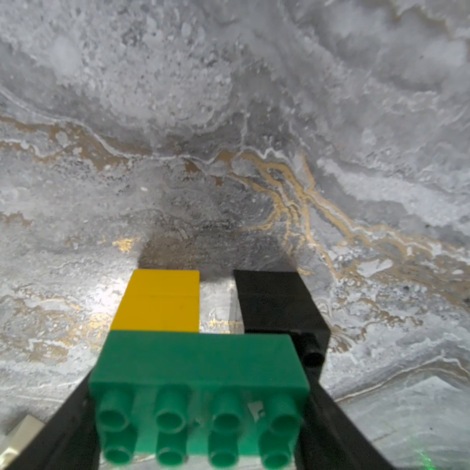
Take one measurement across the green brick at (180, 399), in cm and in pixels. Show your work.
Actual size ≈ 5.7 cm
Opposite edges: (94, 397), (304, 402)
Apparent size = √((304 - 94)² + (402 - 397)²) = 210 px
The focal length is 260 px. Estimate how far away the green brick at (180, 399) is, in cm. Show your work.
Distance from the camera = focal length · actual size / apparent size = 260 · 5.7 / 210 = 7.1 cm
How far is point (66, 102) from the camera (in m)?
0.100
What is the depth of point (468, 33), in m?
0.091
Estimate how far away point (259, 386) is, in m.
0.068
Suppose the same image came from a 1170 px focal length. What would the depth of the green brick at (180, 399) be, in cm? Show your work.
Distance from the camera = focal length · actual size / apparent size = 1170 · 5.7 / 210 = 31.8 cm
